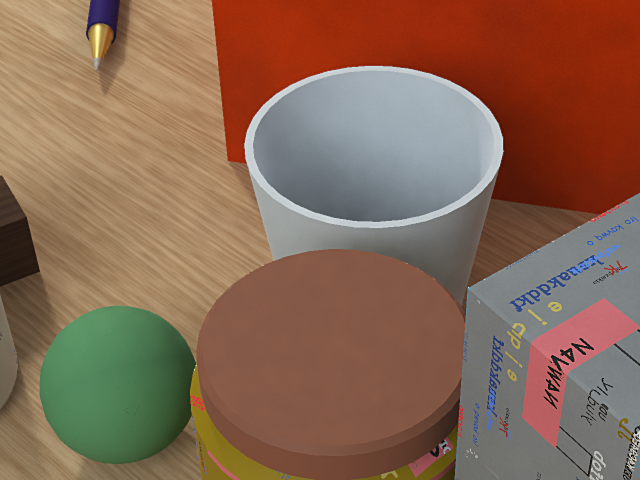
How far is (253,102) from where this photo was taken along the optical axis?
578mm

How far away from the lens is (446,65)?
21.22 inches

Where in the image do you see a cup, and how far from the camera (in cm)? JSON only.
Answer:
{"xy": [377, 168], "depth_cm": 51.4}

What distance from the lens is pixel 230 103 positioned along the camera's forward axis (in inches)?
22.92

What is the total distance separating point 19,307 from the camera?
54.0 cm

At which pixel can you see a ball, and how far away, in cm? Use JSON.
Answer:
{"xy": [117, 384], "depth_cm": 44.2}

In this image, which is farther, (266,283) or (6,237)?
(6,237)

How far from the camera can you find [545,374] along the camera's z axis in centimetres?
29.3

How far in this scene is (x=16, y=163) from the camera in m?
0.609

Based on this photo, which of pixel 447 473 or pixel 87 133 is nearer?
pixel 447 473

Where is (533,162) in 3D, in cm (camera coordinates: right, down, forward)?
(9.2, -3.3, 56.1)

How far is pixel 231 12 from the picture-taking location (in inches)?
21.59

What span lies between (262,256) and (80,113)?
0.457 feet

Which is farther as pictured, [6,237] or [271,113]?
[6,237]

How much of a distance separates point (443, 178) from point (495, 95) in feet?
0.198

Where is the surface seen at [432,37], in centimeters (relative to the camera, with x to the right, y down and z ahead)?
(4.6, -8.3, 53.1)

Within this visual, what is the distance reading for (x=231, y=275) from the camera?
0.550 metres

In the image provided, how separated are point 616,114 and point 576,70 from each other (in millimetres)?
27

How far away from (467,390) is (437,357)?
48 millimetres
